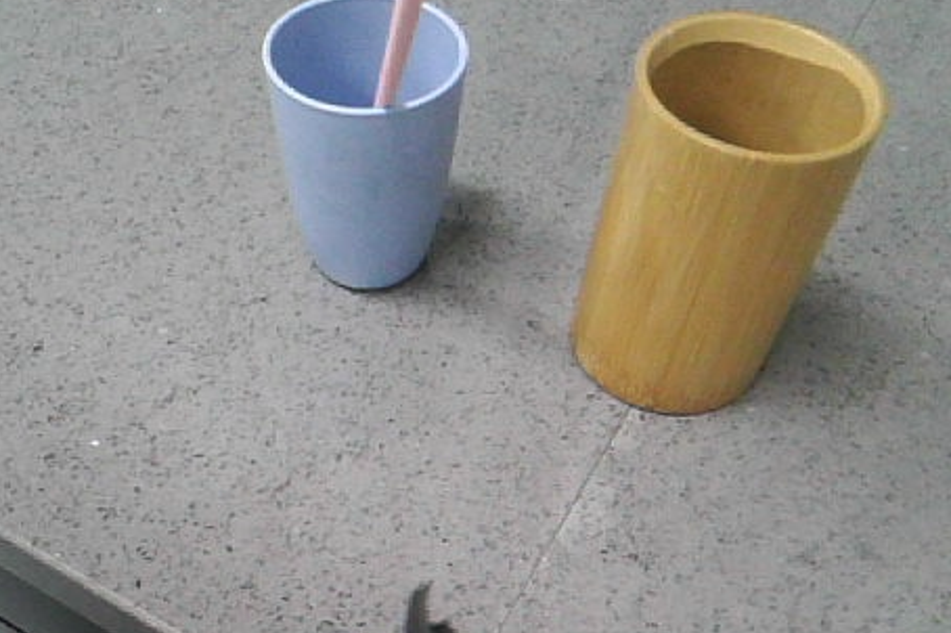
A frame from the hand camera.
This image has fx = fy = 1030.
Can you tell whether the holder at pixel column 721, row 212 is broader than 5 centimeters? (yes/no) Yes
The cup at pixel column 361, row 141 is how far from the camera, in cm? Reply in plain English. The cup at pixel column 361, row 141 sits 38.1 centimeters from the camera.
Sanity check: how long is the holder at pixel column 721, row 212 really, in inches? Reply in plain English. At its longest, the holder at pixel column 721, row 212 measures roughly 5.9 inches.
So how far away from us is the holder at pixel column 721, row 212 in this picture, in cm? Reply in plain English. In camera coordinates, the holder at pixel column 721, row 212 has a depth of 33.7 centimeters.
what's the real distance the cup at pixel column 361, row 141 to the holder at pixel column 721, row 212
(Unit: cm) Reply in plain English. The distance separating the cup at pixel column 361, row 141 and the holder at pixel column 721, row 212 is roughly 13.1 centimeters.
